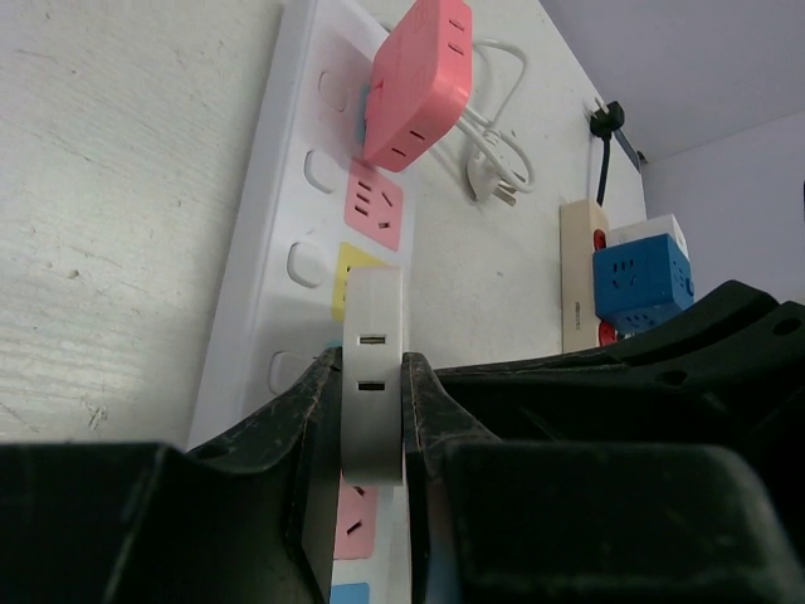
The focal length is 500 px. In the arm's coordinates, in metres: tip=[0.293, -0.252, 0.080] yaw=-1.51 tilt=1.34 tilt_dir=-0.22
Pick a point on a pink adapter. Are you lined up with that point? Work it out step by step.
Pink adapter: at (420, 84)
Where the gripper would land if it went straight down: (295, 376)
Offset right in the picture ≈ 0.009 m
Offset up in the picture ≈ 0.105 m
Picture right, in the arm's axes = (cos(yaw), sin(yaw)) = (cos(-1.51), sin(-1.51)) = (0.061, -0.998)
Picture up, in the arm's axes = (-sin(yaw), cos(yaw)) = (0.998, 0.061)
Move = offset right × picture right + offset up × picture up = 0.009 × (0.061, -0.998) + 0.105 × (0.998, 0.061) = (0.105, -0.003) m
New position = tip + move = (0.293, -0.252) + (0.105, -0.003) = (0.398, -0.255) m
Length of the move = √(0.105² + (-0.003)²) = 0.105 m
Lined up (within 0.02 m)? 0.105 ≥ 0.02, so no
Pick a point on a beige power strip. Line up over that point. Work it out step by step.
Beige power strip: at (582, 220)
Where the gripper would land if it went straight down: (295, 376)
Offset right in the picture ≈ 0.303 m
Offset up in the picture ≈ 0.183 m
Picture right, in the arm's axes = (cos(yaw), sin(yaw)) = (cos(-1.51), sin(-1.51)) = (0.061, -0.998)
Picture up, in the arm's axes = (-sin(yaw), cos(yaw)) = (0.998, 0.061)
Move = offset right × picture right + offset up × picture up = 0.303 × (0.061, -0.998) + 0.183 × (0.998, 0.061) = (0.201, -0.291) m
New position = tip + move = (0.293, -0.252) + (0.201, -0.291) = (0.494, -0.543) m
Length of the move = √(0.201² + (-0.291)²) = 0.354 m
Lined up to begin with (within 0.02 m)? 0.354 ≥ 0.02, so no
